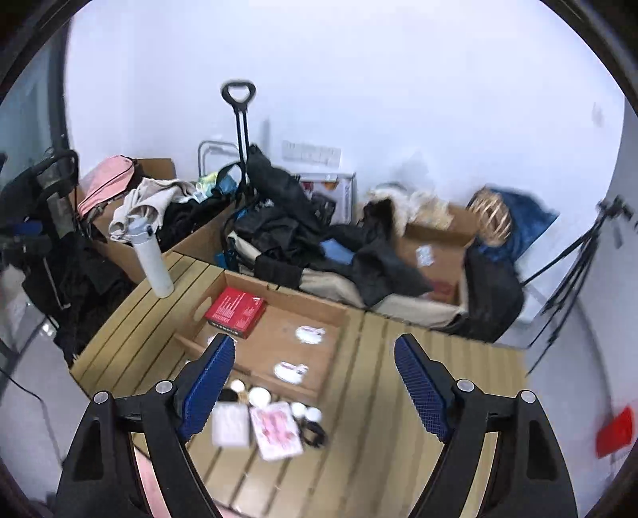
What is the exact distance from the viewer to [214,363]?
0.090 meters

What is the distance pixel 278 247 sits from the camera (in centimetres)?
71.2

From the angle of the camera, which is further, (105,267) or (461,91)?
(105,267)

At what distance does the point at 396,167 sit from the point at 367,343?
682 millimetres

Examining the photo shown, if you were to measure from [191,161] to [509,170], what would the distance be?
1506mm

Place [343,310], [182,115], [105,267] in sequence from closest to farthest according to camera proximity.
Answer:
1. [343,310]
2. [105,267]
3. [182,115]

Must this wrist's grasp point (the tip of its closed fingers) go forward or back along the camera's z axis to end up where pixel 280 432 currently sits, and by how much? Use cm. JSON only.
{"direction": "forward", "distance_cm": 22.4}

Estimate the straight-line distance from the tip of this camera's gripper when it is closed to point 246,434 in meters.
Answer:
0.337

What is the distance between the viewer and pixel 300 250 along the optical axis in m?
0.731

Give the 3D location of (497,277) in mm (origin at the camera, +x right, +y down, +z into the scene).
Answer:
(618, 25, 667)

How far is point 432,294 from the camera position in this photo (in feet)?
2.133

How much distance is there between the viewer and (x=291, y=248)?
0.709 metres

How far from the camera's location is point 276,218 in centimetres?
76.8

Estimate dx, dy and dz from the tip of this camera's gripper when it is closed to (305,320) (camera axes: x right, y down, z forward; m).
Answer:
(-0.024, 0.082, 0.432)

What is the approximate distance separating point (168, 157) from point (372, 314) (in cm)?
135.2

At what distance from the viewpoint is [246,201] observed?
853 millimetres

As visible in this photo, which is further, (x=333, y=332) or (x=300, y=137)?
(x=300, y=137)

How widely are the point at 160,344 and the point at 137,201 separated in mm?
666

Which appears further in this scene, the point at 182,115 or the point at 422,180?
the point at 182,115

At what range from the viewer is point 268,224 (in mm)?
757

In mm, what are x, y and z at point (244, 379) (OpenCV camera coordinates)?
(-135, 211, 425)

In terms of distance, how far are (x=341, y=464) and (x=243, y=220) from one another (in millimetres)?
711

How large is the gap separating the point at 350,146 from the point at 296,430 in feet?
3.067

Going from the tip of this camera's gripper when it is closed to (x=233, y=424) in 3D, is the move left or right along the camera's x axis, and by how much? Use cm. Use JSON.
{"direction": "left", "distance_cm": 14.0}

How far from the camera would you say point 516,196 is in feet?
2.120

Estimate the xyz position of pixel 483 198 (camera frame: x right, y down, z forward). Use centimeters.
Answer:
(62.4, -26.3, 72.4)

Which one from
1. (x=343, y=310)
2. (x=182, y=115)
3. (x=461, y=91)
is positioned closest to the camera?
(x=343, y=310)
